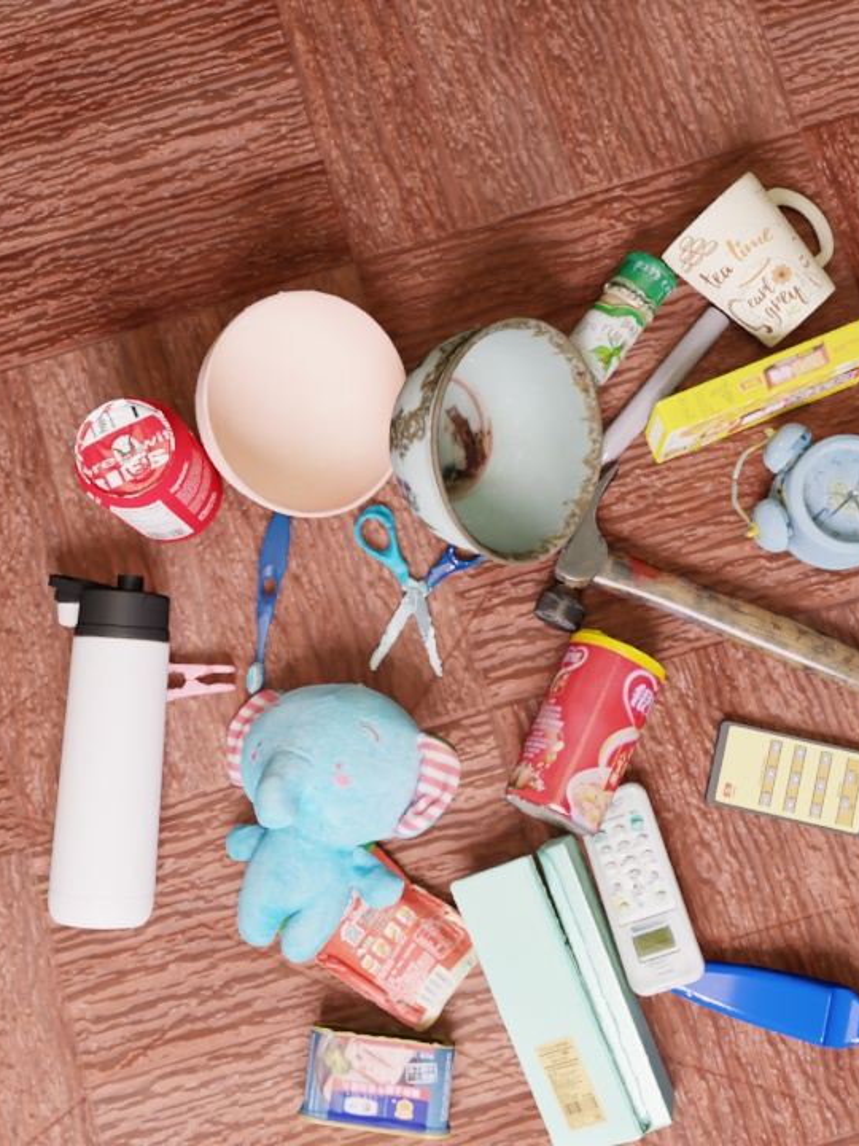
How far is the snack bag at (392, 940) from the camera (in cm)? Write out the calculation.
Opposite edges: (348, 903), (463, 981)
True span parallel to the image plane ≈ 9.2 cm
Span in pixels = sqrt((463 - 348)^2 + (981 - 903)^2) = 139 px
Focal length ≈ 1460 px
Distance = focal length * true span / span in pixels = 1460 * 9.2 / 139 = 96.6 cm
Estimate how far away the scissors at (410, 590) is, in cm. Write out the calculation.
Opposite edges: (374, 504), (374, 670)
True span parallel to the image plane ≈ 11.5 cm
Span in pixels = 670 - 504 = 166 px
Distance = focal length * true span / span in pixels = 1460 * 11.5 / 166 = 101.1 cm
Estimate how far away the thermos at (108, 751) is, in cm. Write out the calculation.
Opposite edges: (119, 574), (117, 929)
True span parallel to the image plane ≈ 23.9 cm
Span in pixels = sqrt((119 - 117)^2 + (929 - 574)^2) = 355 px
Distance = focal length * true span / span in pixels = 1460 * 23.9 / 355 = 98.3 cm
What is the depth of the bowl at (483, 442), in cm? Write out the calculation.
Opposite edges: (505, 319), (505, 564)
True span parallel to the image plane ≈ 16.3 cm
Span in pixels = 564 - 319 = 245 px
Distance = focal length * true span / span in pixels = 1460 * 16.3 / 245 = 97.1 cm
